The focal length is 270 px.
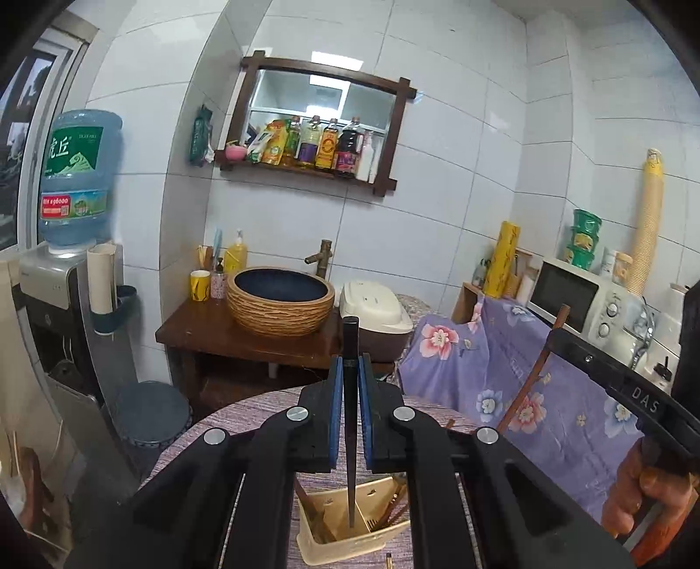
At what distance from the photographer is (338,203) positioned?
1.102 m

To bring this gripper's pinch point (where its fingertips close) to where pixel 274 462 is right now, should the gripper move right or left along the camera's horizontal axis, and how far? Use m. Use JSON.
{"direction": "left", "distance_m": 0.019}

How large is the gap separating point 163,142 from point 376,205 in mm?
880

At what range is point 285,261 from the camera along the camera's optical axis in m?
1.149

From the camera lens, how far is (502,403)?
0.863 meters

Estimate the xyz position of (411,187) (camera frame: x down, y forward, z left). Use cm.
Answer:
(-48.1, 112.2, -27.4)

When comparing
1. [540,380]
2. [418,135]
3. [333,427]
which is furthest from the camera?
[418,135]

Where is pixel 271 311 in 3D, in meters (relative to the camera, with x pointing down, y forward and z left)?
(0.051, 0.755, 0.228)

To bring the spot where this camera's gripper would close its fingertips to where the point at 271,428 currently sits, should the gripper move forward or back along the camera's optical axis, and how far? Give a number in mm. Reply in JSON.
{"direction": "back", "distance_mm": 60}

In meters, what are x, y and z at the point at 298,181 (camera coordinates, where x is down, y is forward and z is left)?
(-0.470, 1.039, 0.218)

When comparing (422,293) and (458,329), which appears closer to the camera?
(458,329)

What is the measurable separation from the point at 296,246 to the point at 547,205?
1.199 meters

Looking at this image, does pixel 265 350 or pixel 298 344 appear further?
pixel 298 344

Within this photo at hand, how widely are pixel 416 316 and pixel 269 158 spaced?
0.838 m

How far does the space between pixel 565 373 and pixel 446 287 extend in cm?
77.6

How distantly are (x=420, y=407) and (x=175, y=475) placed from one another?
0.680m

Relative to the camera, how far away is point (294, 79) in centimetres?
86.9

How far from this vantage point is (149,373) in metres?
0.792

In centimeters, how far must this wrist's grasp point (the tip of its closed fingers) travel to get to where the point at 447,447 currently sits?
7.3

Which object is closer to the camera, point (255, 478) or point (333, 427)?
point (255, 478)

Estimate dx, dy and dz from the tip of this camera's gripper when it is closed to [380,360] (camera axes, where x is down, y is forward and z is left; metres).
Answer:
(0.177, 0.701, -0.094)

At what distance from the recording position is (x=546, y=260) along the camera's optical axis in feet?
2.948

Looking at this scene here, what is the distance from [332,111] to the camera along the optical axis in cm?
96.1

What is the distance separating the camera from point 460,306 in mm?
1350

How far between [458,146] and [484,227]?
439 mm

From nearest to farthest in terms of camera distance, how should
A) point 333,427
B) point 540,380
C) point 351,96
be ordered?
point 333,427, point 540,380, point 351,96

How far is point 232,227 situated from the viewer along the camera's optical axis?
105.7 cm
